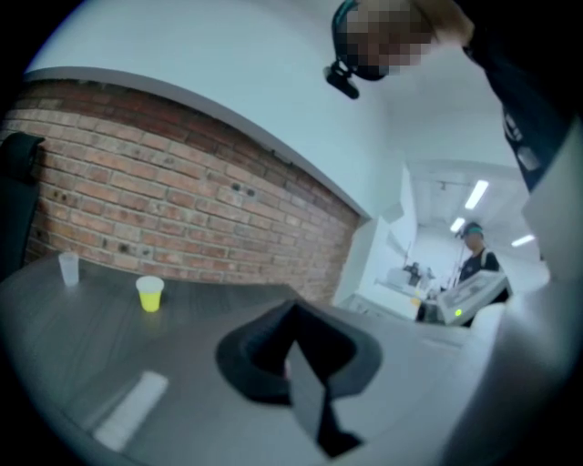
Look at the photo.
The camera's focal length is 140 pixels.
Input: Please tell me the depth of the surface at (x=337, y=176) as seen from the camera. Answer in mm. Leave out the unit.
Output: 710
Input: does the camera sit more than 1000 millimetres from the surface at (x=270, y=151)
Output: No
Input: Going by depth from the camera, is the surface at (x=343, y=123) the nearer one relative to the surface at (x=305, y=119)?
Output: No
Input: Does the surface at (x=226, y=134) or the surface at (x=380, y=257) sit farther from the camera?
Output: surface at (x=380, y=257)
